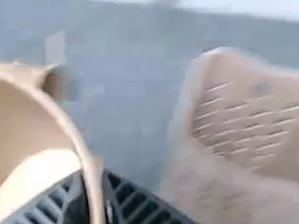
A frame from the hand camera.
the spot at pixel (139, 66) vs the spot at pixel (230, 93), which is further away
The spot at pixel (139, 66).
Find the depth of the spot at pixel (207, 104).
36.0 centimetres.
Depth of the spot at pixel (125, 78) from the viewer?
47.8 centimetres.
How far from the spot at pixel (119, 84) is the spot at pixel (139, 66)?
2.9 centimetres.
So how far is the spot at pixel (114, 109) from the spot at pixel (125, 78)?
3.6 centimetres.
